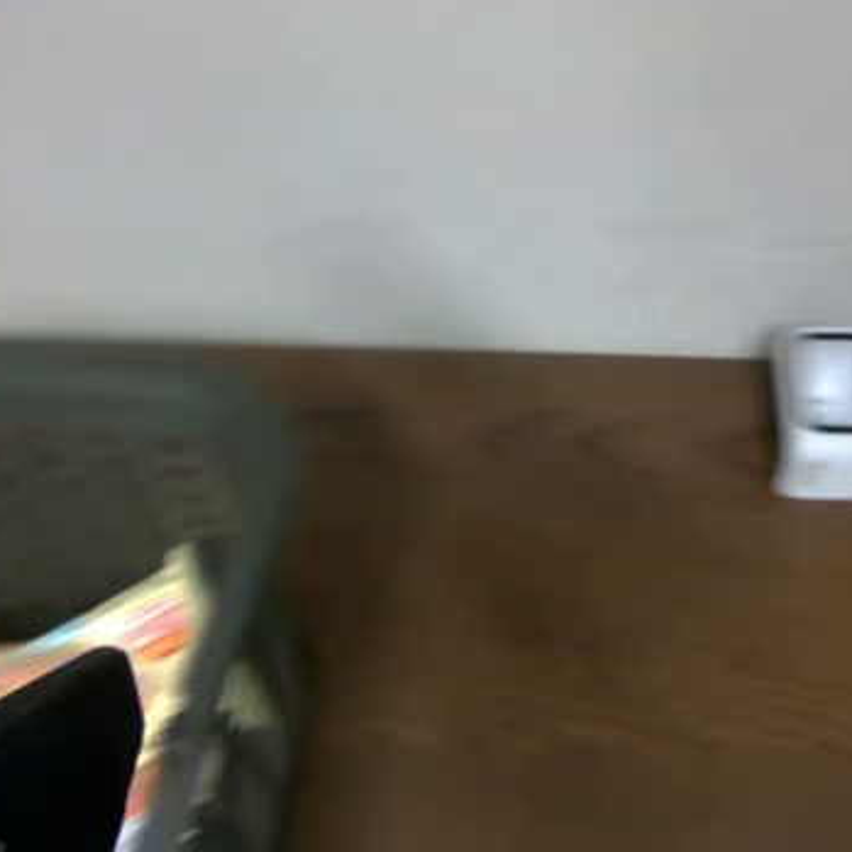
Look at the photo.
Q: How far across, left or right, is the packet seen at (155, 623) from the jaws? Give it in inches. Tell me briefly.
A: Estimate: 8.4 in left.
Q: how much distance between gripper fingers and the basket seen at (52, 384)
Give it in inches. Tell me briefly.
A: About 14.4 in.
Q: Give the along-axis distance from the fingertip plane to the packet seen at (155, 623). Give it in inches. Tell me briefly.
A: Roughly 11.3 in.
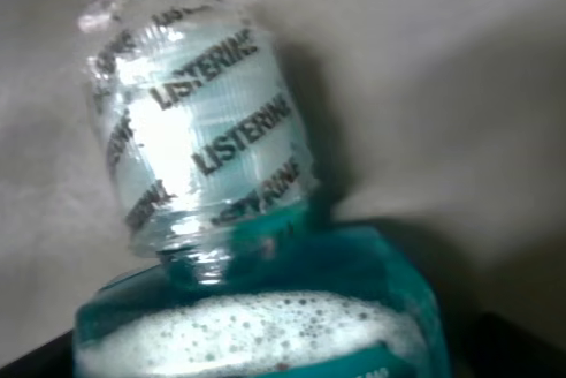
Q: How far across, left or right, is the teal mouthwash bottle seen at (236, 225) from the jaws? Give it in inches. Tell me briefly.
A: Estimate: 0.4 in left.
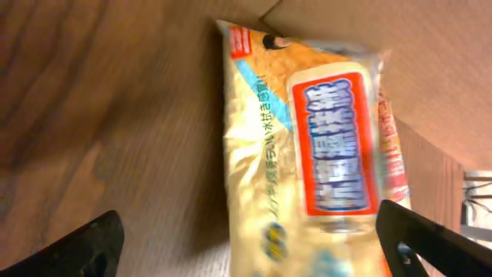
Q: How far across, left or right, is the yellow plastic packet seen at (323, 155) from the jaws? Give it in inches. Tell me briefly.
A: Estimate: 1.9 in right.
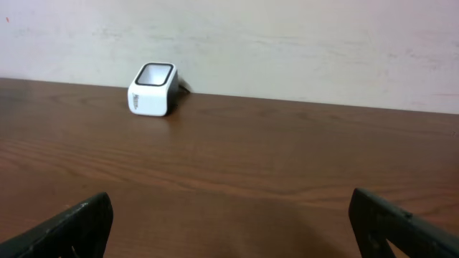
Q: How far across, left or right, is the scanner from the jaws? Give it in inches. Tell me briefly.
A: Estimate: 6.0 in left.
